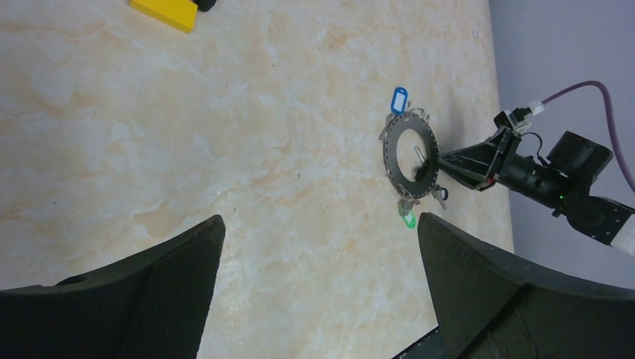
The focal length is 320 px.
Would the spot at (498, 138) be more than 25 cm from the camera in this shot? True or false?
True.
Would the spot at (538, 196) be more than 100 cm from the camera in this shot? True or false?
False.
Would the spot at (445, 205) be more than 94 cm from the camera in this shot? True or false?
False.
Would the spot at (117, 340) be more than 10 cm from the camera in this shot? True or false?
False.
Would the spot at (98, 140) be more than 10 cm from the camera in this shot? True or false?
True.
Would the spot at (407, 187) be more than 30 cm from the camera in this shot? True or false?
True.
